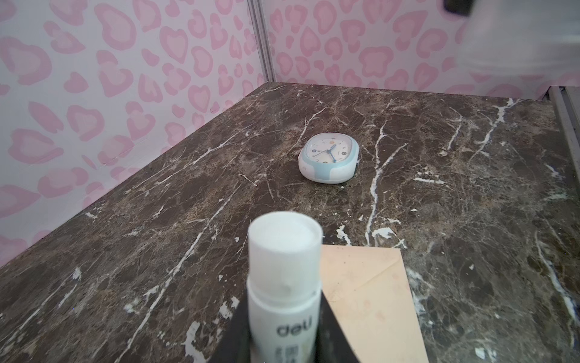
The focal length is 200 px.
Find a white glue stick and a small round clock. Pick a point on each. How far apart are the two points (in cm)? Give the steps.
White glue stick: pixel (275, 282), depth ~ 5.6 cm
Small round clock: pixel (329, 154), depth ~ 33.6 cm
Offset across the image ~ 10.5 cm
Depth offset = 33.6 - 5.6 = 28.0 cm
Distance = sqrt(offset across the image**2 + depth offset**2) = sqrt(10.5**2 + 28.0**2) = 29.9 cm
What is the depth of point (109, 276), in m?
0.295
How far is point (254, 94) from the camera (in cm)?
68.0
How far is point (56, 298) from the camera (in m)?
0.285
